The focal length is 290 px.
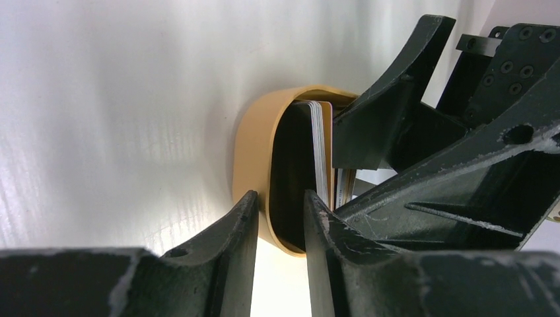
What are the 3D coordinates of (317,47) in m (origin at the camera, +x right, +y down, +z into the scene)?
(0.026, -0.086, 0.219)

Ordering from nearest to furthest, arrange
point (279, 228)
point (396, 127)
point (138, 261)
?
point (138, 261) < point (279, 228) < point (396, 127)

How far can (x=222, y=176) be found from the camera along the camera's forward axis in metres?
0.18

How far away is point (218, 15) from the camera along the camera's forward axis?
164mm

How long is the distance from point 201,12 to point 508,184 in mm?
174

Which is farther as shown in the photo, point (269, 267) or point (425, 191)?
point (269, 267)

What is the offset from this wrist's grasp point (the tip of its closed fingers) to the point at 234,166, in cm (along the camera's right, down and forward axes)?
(-2.9, -1.4, 2.6)

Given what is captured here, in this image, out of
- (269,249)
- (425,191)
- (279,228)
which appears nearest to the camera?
(425,191)

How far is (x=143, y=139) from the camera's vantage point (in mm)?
145

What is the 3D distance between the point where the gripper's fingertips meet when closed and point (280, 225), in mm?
22

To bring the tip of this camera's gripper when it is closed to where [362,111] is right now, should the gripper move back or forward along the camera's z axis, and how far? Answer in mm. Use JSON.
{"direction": "forward", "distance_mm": 21}

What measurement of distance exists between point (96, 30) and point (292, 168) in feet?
0.38

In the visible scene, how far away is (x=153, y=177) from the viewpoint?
5.91 inches

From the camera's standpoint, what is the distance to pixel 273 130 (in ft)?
0.47

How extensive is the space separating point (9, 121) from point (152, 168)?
0.06 m

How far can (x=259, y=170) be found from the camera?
0.15m

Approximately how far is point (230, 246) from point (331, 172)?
93 mm

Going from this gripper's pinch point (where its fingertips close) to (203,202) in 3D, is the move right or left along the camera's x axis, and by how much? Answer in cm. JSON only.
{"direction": "left", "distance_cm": 4.6}

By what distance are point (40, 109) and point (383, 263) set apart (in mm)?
144

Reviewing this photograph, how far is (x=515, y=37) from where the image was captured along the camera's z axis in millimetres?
131

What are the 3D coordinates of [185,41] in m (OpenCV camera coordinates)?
(-0.054, -0.063, 0.153)

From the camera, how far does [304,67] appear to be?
0.21 metres

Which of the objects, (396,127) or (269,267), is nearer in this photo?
(396,127)

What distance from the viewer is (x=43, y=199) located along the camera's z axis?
0.398ft

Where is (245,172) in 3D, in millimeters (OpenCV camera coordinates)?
(-22, 7, 161)

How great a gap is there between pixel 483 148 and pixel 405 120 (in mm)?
78

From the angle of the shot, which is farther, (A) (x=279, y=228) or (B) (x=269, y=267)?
(B) (x=269, y=267)
